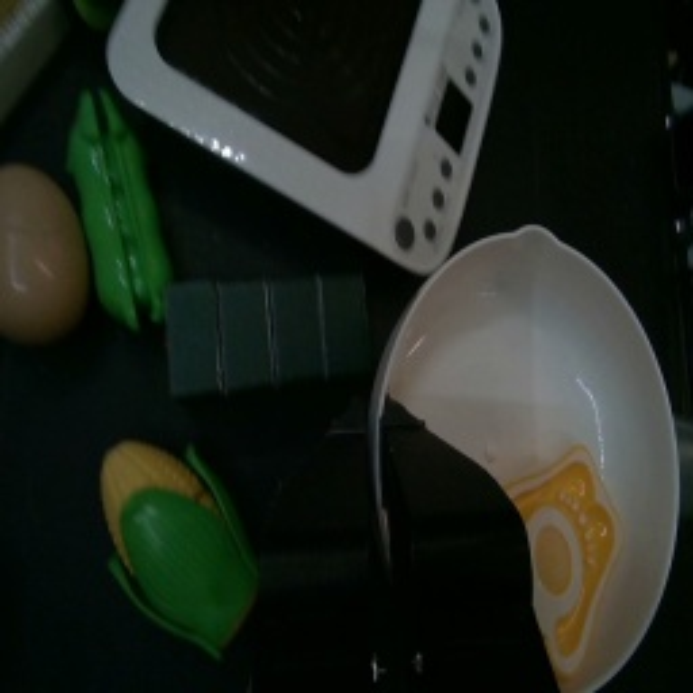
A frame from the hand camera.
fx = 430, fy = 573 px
Q: Range to the surface at <166, 415>?
A: ~0.200 metres.
